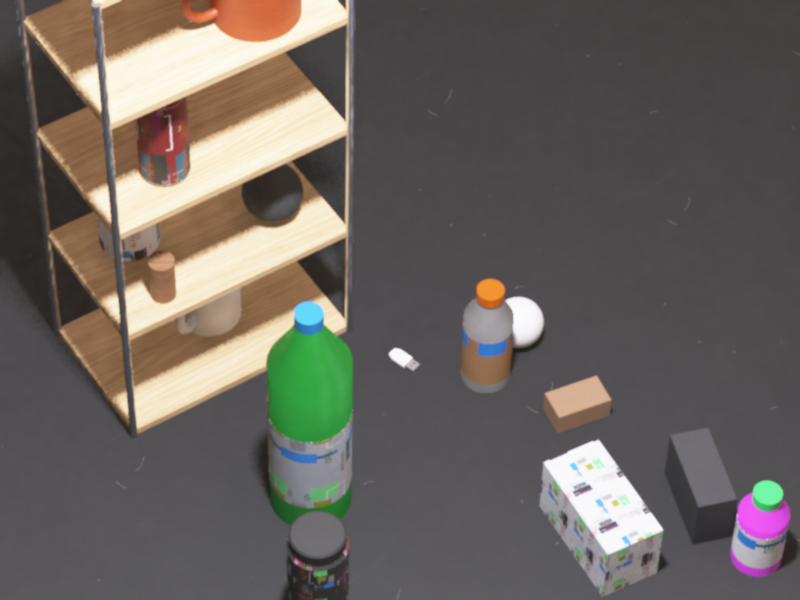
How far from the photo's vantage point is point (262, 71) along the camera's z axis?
309.7 centimetres

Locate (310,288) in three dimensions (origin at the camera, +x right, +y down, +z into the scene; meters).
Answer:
(-0.102, -0.013, 3.331)

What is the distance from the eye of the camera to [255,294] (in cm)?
332.4

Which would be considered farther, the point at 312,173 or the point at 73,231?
the point at 312,173

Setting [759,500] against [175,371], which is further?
[175,371]

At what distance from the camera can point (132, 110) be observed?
283.5 centimetres

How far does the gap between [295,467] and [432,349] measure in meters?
0.31

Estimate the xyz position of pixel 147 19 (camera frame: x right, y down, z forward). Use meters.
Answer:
(-0.251, -0.279, 2.915)

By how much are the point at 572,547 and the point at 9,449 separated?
62.2 centimetres

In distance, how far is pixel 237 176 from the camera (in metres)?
3.00

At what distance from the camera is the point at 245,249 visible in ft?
10.34

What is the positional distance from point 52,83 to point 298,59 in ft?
0.98

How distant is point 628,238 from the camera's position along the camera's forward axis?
3399mm

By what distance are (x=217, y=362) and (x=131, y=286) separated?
0.609ft

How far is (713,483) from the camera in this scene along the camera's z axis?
309.0 cm

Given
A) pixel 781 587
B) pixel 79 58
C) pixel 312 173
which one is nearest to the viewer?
pixel 79 58

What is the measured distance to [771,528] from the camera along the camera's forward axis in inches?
119.59
